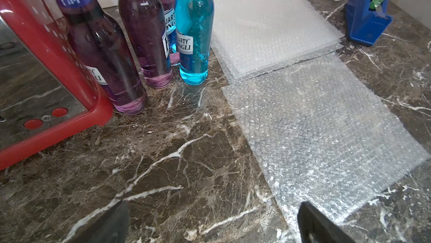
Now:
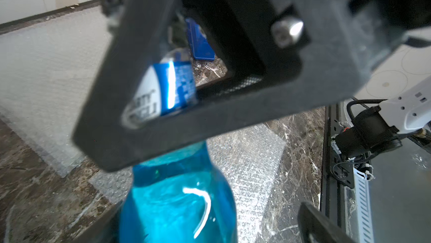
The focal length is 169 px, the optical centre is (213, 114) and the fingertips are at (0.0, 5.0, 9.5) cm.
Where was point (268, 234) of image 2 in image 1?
[395, 236]
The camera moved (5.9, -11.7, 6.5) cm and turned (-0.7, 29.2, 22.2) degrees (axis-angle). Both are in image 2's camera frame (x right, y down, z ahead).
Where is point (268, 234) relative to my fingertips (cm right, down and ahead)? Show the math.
Match in image 1: (395, 236)
Lens distortion: small
Without the rotation = (395, 236) rotated by (0.7, -29.2, -22.2) degrees = (288, 156)
Disparity in y = 156 − 234 = -78 px
Pixels from centre = 156 − 114 = 42 px
Depth = (focal length × move down − pixels from centre × move ahead) ÷ disparity = (169 × (-11.7) − 42 × 6.5) ÷ (-78) = (-1977.3 − 273) ÷ (-78) = -2250.3 ÷ (-78) = 28.9 cm
Right of the camera ≈ 9.4 cm
Down from the camera ≈ 19.3 cm
From the fingertips = (right, down, depth) − fingertips = (9.4, 19.3, 28.9) − (0.0, 5.0, 9.5) = (9.4, 14.3, 19.4) cm
Between the fingers? no
